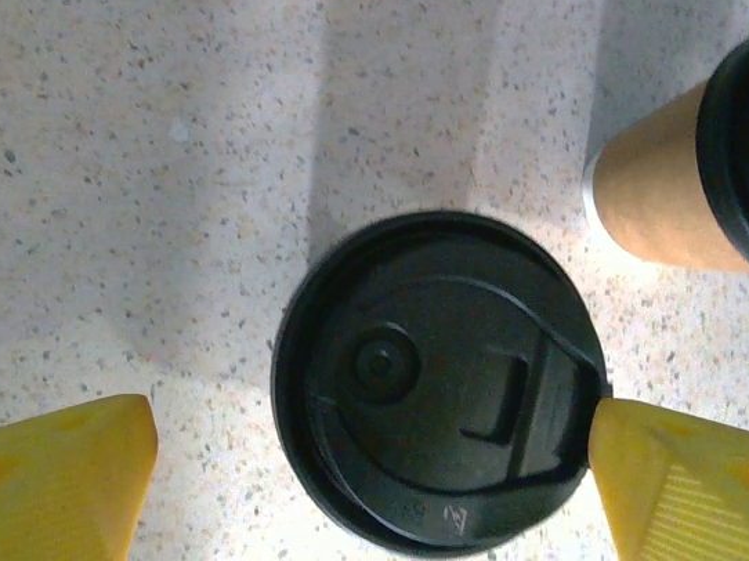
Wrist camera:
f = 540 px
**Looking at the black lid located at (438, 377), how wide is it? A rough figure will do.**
8 centimetres

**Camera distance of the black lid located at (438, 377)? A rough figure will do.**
Estimated at 12 centimetres.

